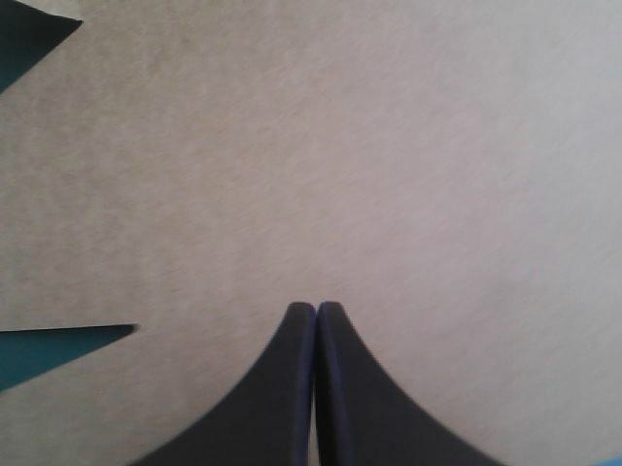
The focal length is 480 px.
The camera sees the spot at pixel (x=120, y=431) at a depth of 0.206 m.
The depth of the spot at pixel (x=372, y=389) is 0.080 m.
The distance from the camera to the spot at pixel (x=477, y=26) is 0.287 m.
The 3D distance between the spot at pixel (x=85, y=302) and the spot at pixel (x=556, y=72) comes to 0.277 m.
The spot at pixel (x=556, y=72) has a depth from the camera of 0.272 m.
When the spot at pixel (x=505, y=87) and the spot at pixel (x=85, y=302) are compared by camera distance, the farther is the spot at pixel (x=505, y=87).
